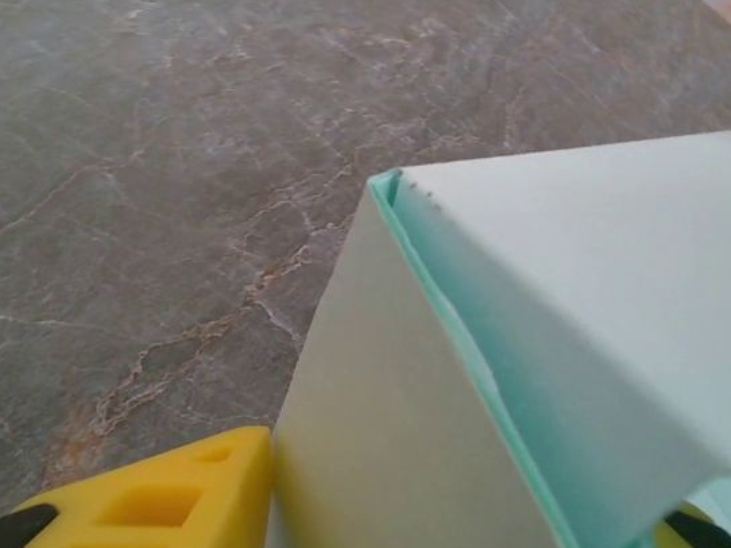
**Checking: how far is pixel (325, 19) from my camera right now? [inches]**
9.6 in.

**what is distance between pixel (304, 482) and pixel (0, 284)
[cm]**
10.3 cm.

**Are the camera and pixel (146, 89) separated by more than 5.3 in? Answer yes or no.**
Yes.

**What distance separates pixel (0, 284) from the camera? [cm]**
13.3 cm.

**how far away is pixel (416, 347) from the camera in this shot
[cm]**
6.1 cm.

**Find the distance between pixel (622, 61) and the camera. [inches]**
13.3 in.

